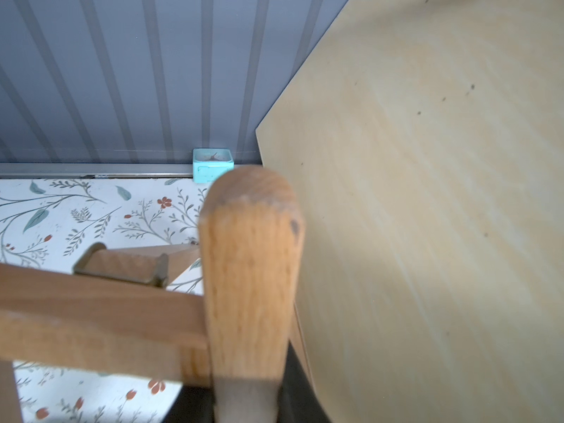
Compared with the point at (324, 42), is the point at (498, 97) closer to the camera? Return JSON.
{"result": true}
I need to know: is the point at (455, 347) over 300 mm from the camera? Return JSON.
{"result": false}
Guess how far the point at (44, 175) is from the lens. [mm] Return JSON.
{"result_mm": 285}
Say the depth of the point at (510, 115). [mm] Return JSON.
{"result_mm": 157}
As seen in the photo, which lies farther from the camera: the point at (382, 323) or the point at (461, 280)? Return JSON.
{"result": "point at (382, 323)"}
